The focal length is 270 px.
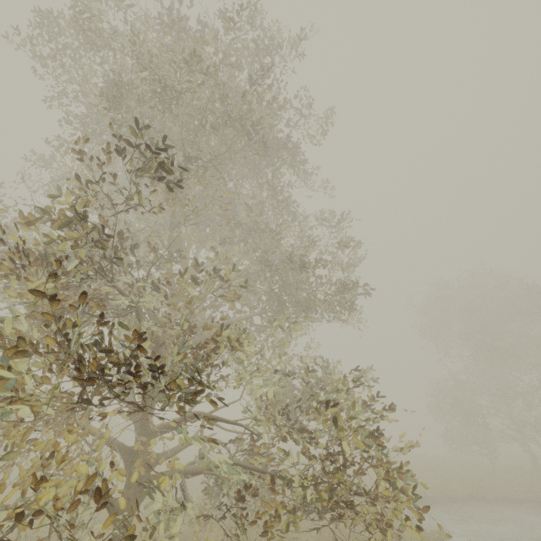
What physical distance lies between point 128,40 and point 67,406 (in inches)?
254

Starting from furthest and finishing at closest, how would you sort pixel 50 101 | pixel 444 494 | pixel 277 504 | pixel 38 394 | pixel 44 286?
pixel 444 494
pixel 50 101
pixel 277 504
pixel 38 394
pixel 44 286

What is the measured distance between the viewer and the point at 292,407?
8789mm

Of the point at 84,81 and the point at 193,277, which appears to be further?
the point at 84,81

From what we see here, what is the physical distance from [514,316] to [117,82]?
102ft

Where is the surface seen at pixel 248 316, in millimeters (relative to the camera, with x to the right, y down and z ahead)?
(-664, 1420, 8336)

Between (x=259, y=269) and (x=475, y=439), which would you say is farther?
(x=475, y=439)

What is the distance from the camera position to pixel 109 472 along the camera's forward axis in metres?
17.0

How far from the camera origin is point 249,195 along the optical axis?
800cm

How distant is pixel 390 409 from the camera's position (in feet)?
16.9

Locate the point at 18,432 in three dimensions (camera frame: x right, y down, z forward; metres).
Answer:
(-2.34, 1.50, 2.51)

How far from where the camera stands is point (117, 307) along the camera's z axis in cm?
511

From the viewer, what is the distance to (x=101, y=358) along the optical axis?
2.21 meters

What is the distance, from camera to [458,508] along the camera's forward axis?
14047 mm

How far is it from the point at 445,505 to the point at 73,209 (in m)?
20.9

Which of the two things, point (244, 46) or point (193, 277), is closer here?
point (193, 277)

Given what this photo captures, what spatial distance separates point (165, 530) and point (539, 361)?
2797 cm

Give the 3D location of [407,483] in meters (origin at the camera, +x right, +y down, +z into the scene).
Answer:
(2.16, 3.38, 4.29)

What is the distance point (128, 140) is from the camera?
3.15 m

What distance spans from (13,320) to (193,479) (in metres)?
18.0

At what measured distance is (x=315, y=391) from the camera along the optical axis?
5.04m

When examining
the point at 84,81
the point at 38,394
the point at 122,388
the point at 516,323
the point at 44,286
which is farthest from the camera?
the point at 516,323
